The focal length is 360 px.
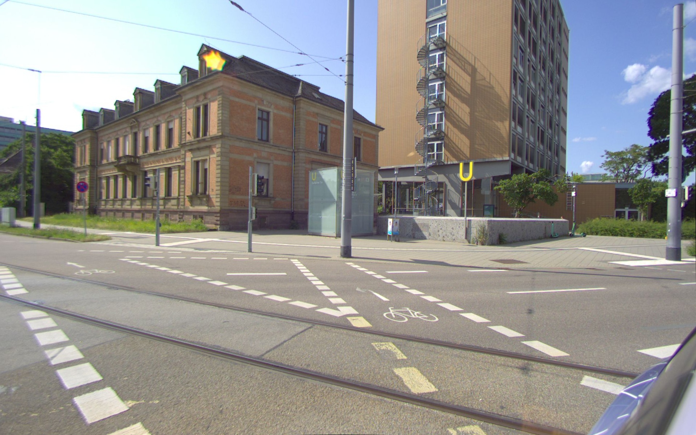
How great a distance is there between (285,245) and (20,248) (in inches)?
383

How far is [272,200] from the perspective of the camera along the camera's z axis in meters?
28.9

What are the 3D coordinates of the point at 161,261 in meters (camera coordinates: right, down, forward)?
(-5.56, 1.40, 10.98)

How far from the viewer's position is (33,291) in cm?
629

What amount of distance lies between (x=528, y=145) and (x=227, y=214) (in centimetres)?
3993

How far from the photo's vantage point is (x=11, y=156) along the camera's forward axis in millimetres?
64435

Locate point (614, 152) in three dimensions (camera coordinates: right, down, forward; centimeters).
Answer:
(5726, -1226, 7582)

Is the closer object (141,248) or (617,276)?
(617,276)

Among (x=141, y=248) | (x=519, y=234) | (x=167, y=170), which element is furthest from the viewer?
(x=167, y=170)

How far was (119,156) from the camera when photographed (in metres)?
37.1

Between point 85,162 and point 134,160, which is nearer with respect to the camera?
point 134,160

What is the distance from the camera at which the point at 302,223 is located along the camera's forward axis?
30682 mm

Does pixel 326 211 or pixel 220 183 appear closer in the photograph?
pixel 326 211

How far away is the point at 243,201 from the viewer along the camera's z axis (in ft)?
88.8

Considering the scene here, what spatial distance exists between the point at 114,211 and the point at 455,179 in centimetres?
3998

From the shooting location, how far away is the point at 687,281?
981cm

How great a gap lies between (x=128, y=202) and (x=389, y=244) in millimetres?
32610

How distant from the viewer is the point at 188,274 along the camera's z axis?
863cm

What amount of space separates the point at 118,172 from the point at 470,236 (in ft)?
126

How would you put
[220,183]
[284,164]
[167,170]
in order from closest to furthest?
1. [220,183]
2. [284,164]
3. [167,170]

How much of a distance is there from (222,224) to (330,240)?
1026 cm

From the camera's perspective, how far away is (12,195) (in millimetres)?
51024

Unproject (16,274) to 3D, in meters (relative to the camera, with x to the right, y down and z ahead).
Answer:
(-7.11, 1.27, 7.83)
